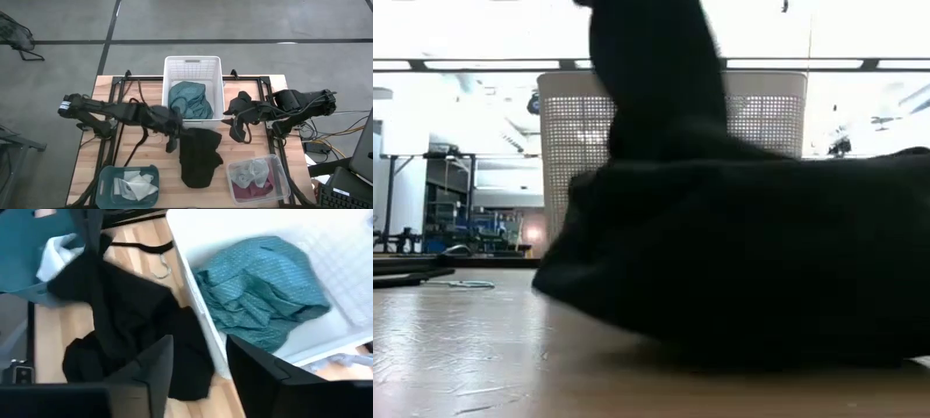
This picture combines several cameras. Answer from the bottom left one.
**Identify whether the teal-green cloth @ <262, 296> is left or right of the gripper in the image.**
right

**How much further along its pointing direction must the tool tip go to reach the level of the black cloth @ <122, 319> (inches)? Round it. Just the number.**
11

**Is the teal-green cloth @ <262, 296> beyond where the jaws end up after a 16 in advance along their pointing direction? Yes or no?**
no

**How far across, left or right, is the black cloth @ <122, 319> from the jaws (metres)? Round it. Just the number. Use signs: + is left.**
0.15

